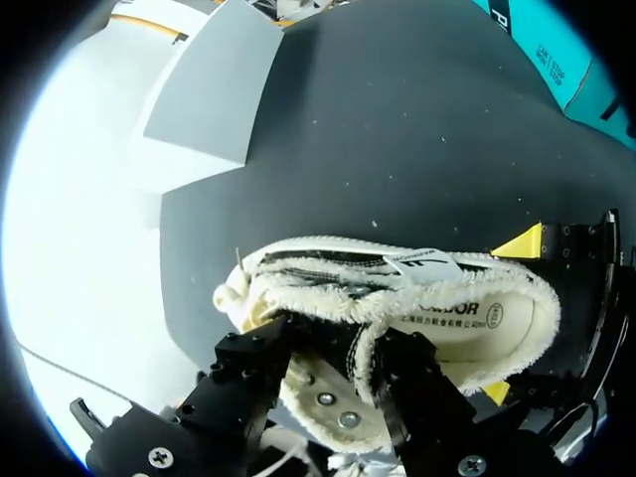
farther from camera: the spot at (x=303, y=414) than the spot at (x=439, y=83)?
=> no
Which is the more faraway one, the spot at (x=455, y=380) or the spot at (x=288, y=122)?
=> the spot at (x=288, y=122)
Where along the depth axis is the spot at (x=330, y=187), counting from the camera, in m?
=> approximately 0.182 metres
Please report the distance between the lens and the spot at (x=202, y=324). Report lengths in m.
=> approximately 0.306 metres
